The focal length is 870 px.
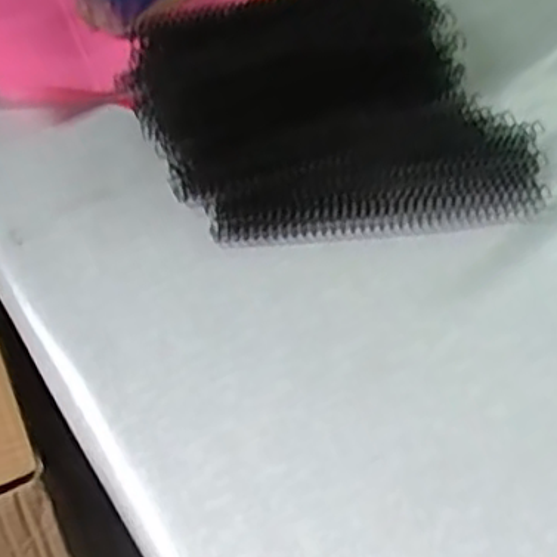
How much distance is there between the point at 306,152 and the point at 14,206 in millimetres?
196

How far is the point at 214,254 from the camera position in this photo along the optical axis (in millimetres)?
550

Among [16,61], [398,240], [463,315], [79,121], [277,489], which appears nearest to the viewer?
[277,489]

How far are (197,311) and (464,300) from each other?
157 millimetres

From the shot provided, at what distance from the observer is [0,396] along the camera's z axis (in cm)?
65.1

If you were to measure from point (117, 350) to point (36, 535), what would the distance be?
0.17m

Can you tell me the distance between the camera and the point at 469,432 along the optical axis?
18.86 inches

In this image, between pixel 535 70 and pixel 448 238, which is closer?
pixel 448 238

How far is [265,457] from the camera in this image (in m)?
0.46

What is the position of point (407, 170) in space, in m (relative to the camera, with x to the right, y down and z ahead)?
(0.084, -0.071, 0.568)

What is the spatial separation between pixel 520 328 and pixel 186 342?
19.1cm

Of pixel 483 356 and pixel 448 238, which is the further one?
pixel 448 238

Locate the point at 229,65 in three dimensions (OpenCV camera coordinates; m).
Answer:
(-0.033, -0.143, 0.580)

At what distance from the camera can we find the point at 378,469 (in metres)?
0.47

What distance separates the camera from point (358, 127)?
0.59 m

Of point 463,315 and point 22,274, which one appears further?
point 22,274

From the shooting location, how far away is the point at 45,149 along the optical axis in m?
0.61

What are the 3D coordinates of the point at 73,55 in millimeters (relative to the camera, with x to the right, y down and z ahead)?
(-162, -176, 681)

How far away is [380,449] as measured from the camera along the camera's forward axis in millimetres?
472

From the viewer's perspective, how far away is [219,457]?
462 millimetres

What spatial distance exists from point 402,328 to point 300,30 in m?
0.23

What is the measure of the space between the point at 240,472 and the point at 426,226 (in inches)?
7.87

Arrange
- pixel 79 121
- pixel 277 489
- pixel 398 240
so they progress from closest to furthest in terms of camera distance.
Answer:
pixel 277 489, pixel 398 240, pixel 79 121
